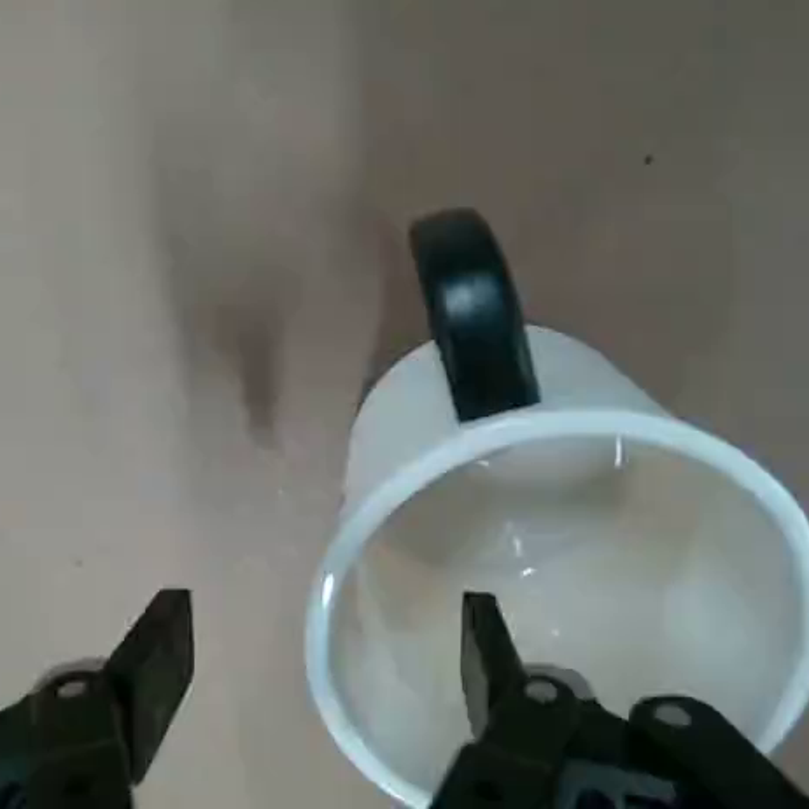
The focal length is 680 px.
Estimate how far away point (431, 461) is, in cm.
11.5
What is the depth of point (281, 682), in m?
0.234
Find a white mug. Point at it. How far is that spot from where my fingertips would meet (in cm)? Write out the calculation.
Where the fingertips would meet: pixel (329, 618), depth: about 15.6 cm
White mug: pixel (573, 564), depth: about 21.0 cm
Forward = object depth - fingertip depth = 21.0 - 15.6 = 5.4 cm
Right of the fingertips: about 7.3 cm
Down from the fingertips: about 0.1 cm
Straight-line distance = sqrt(forward^2 + right^2 + down^2) = sqrt(5.4^2 + 7.3^2 + 0.1^2) = 9.1 cm
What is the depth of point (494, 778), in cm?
7.8
